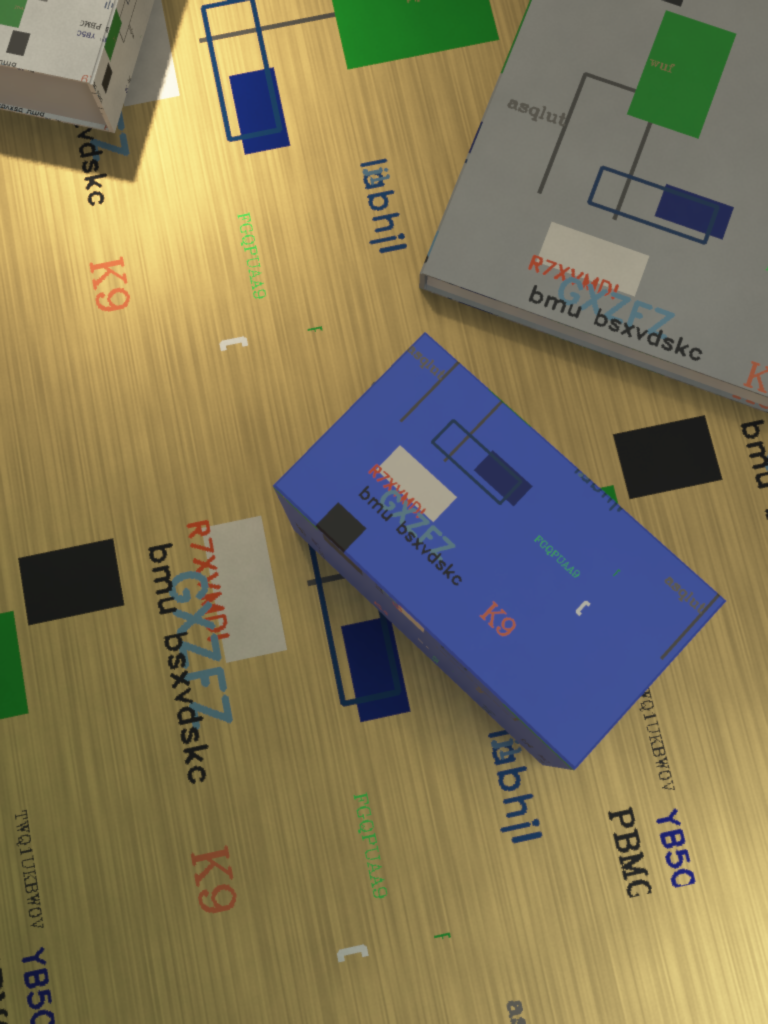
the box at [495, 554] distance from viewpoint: 349mm
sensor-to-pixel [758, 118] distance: 444mm
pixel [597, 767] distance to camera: 412mm
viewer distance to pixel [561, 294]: 431mm
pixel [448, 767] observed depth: 413mm
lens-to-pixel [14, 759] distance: 415mm
